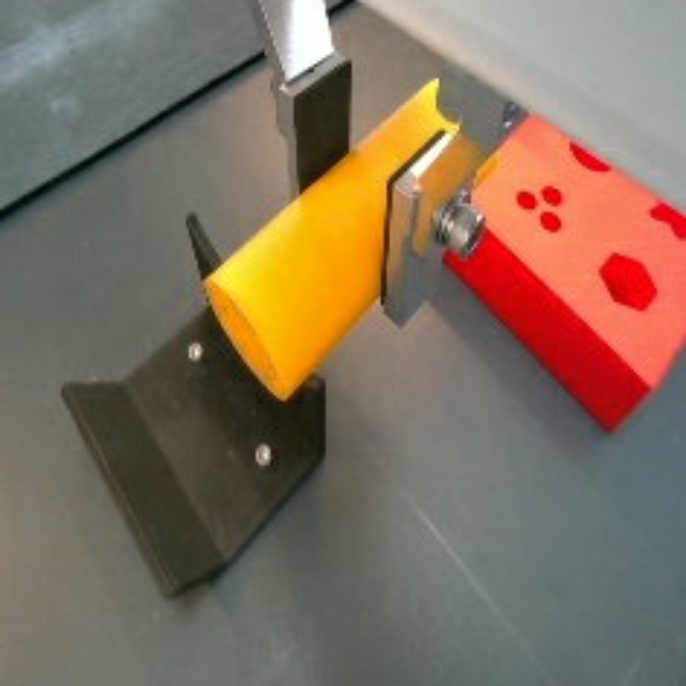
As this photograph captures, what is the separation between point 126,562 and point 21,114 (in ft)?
0.951

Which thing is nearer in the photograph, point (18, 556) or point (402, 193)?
point (402, 193)

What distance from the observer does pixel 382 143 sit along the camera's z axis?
154 millimetres

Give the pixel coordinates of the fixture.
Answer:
(184, 457)

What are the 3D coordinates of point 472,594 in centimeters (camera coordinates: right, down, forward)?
(7.5, 10.9, 26.2)

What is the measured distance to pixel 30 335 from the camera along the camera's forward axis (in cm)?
32.3

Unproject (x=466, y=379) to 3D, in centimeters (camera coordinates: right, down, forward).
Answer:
(8.7, 1.9, 32.0)

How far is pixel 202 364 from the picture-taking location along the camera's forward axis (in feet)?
1.014

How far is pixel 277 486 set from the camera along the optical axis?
0.909 feet

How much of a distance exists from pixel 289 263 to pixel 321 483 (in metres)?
0.176

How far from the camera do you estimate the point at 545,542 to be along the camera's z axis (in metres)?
0.275

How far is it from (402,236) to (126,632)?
23.2 cm

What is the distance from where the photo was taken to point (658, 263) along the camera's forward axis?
0.303m

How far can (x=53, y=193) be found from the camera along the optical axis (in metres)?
0.380

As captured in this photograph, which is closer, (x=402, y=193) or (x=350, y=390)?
(x=402, y=193)

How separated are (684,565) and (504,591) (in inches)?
4.41

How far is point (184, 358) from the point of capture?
31.1 centimetres
